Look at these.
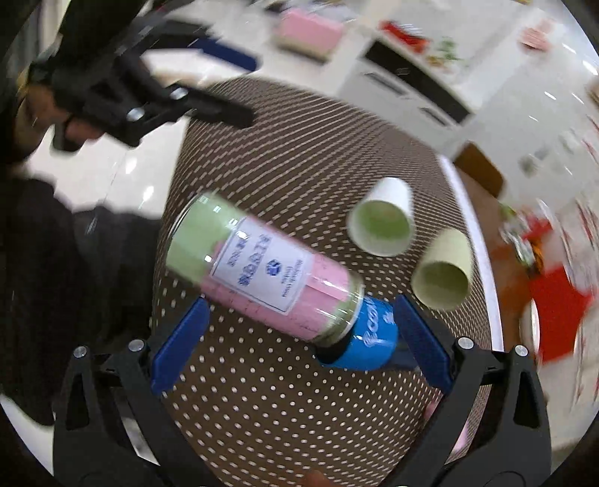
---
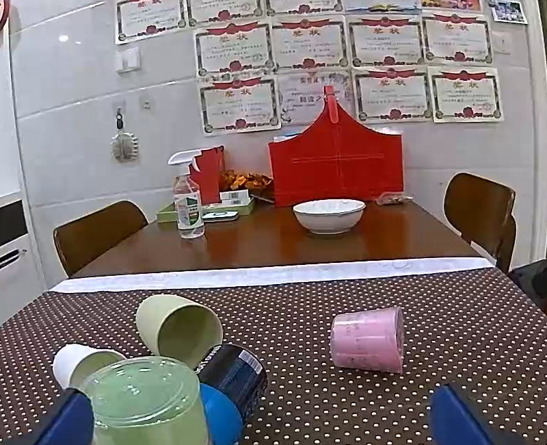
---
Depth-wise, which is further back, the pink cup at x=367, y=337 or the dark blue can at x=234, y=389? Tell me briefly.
The pink cup lies farther out.
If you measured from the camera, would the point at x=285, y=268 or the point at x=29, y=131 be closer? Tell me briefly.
It's the point at x=285, y=268.
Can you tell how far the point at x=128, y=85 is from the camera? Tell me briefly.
1481 mm, roughly.
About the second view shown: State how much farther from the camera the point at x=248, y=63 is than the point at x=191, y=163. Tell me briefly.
About 387 mm further away.
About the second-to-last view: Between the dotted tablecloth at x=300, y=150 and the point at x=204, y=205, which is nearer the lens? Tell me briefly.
The point at x=204, y=205 is closest.
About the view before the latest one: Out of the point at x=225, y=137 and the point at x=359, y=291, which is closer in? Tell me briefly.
Should be the point at x=359, y=291.
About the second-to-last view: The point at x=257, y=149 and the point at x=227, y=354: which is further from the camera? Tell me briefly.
I'd go with the point at x=257, y=149.
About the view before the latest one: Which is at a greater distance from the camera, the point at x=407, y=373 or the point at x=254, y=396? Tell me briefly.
The point at x=407, y=373, it's more distant.
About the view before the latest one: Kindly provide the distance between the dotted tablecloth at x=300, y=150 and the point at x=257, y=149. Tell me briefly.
roughly 60 mm
